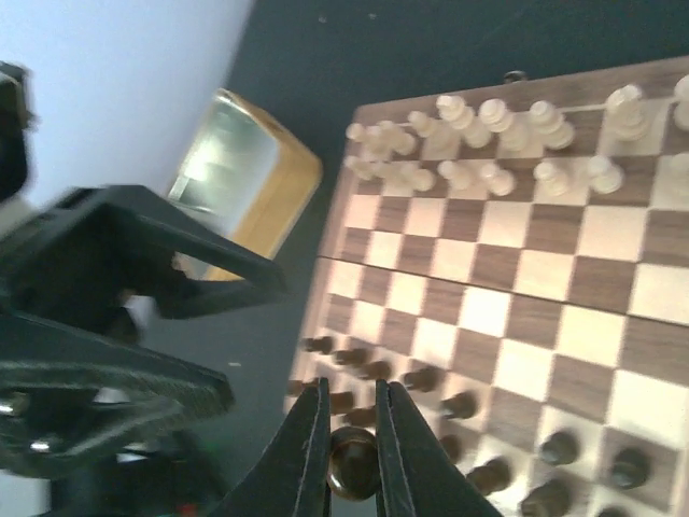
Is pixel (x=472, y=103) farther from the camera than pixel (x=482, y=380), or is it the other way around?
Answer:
Pixel (x=472, y=103)
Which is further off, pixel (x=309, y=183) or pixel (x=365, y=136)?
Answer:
Pixel (x=309, y=183)
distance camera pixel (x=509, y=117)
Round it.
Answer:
~25 centimeters
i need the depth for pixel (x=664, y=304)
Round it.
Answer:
~21 centimeters
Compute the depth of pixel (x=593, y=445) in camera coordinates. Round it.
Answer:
~22 centimeters
